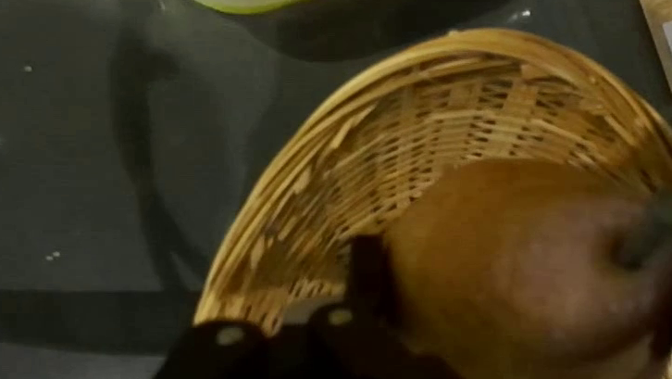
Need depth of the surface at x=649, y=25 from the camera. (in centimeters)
24.3 centimeters
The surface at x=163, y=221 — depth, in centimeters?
23.2 centimeters
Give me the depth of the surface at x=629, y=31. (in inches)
9.8 inches
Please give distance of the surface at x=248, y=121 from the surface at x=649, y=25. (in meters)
0.150 meters
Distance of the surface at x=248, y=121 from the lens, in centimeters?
23.4 centimeters
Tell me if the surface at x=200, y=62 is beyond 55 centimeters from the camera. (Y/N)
N
